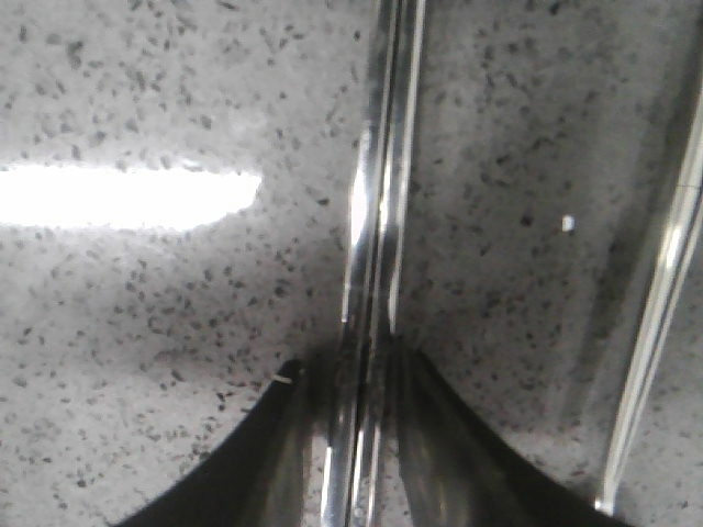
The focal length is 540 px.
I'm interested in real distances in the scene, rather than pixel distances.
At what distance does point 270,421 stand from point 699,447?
11.7 centimetres

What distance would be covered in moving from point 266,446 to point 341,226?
0.050 meters

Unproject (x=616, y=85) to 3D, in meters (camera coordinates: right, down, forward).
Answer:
(0.054, -0.033, 0.109)

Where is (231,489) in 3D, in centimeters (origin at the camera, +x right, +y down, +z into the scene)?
(-1.5, 3.0, 6.9)

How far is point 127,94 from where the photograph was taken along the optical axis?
105 millimetres

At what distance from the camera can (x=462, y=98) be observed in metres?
0.108

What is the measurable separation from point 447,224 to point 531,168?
0.068 feet

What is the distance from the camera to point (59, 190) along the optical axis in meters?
0.110

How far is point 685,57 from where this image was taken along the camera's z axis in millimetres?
108

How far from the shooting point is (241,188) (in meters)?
0.111

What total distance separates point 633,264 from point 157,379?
110 mm

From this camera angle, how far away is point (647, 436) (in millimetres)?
137

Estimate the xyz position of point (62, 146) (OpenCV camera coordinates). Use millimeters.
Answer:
(-56, -20, 107)

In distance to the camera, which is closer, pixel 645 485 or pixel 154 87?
pixel 154 87

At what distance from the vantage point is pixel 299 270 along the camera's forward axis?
11.8 cm

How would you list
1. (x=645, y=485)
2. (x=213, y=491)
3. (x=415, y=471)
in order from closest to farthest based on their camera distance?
(x=213, y=491), (x=415, y=471), (x=645, y=485)

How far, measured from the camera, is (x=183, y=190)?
0.364 feet

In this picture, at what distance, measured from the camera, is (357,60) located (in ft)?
0.344

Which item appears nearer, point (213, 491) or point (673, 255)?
point (213, 491)

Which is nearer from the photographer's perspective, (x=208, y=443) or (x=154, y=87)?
(x=154, y=87)

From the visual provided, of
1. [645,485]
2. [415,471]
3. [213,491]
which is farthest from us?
[645,485]

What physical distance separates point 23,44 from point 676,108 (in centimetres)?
12.7
